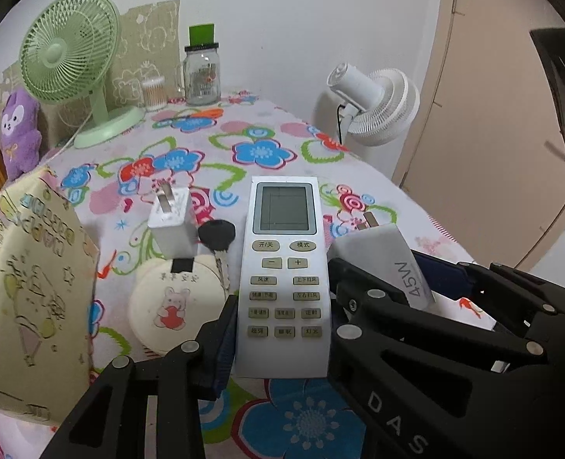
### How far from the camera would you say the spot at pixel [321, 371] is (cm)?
About 9.1 cm.

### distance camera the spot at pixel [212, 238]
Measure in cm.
About 18.7 cm.

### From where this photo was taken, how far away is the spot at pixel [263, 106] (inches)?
About 17.6 in.

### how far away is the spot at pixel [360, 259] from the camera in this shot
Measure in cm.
About 12.1 cm.

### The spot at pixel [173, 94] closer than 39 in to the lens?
Yep.

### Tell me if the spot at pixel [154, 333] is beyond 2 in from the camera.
Yep.

